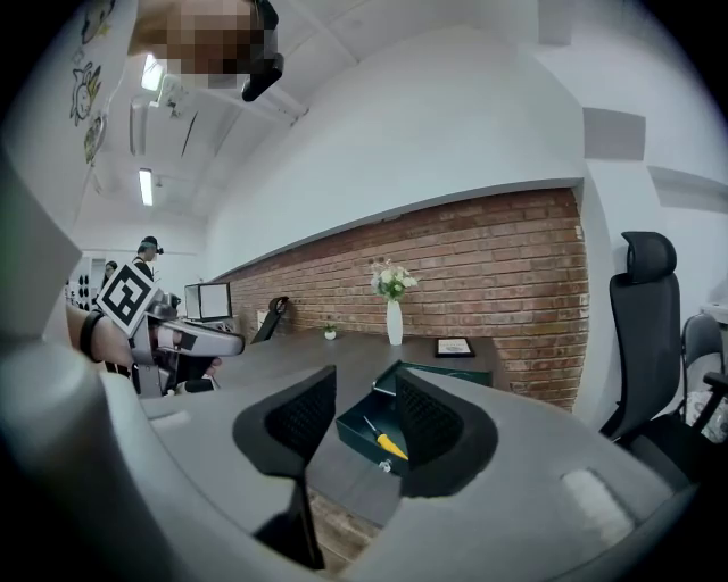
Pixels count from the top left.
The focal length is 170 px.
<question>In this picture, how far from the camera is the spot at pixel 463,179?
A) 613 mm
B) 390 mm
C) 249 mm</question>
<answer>A)</answer>
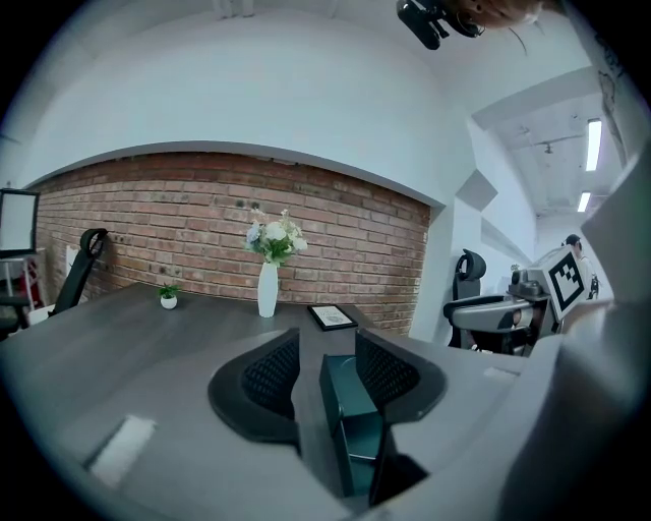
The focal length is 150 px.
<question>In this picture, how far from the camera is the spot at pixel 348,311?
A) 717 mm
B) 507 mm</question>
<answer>A)</answer>
